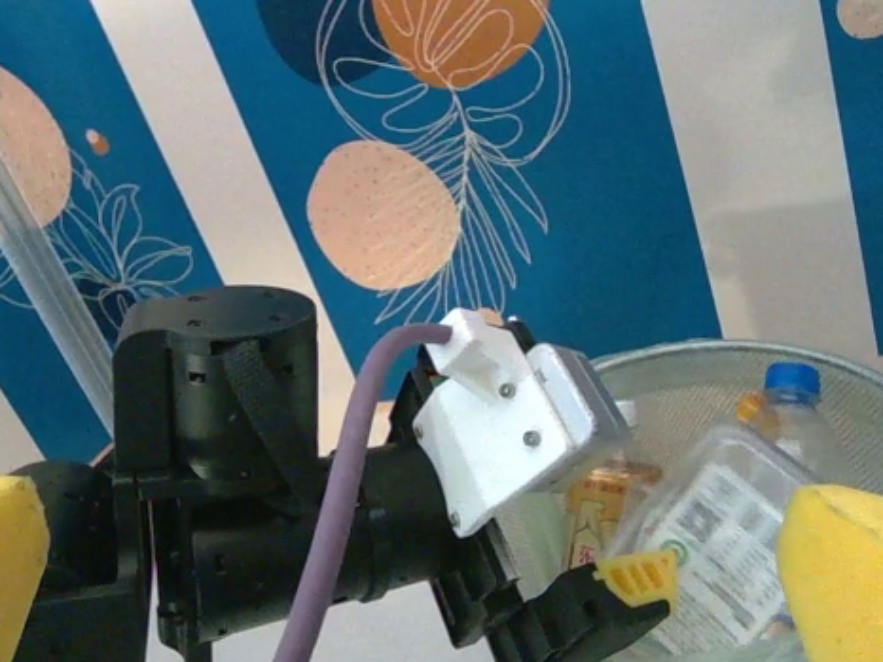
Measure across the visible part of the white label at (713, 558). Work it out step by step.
Actual size ≈ 8.4 cm
Edge pixels: (711, 463), (716, 647)
Size in pixels = √((716 - 711)² + (647 - 463)²) = 184 px
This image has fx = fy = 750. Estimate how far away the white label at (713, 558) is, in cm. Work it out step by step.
Depth = focal length · actual size / size in pixels = 750 · 8.4 / 184 = 34.2 cm
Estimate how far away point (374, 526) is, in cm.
27.9
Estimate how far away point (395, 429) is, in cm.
34.5
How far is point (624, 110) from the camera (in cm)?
64.5
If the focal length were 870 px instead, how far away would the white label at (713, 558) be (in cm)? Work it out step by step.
Depth = focal length · actual size / size in pixels = 870 · 8.4 / 184 = 39.7 cm
